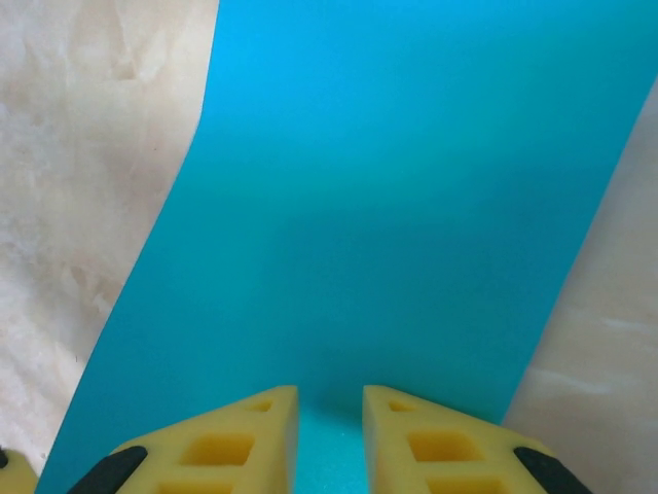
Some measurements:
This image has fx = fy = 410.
Is the teal-blue sheet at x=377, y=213 inside 8.5cm of the manipulator's finger tips? Answer in JSON.
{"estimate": true}
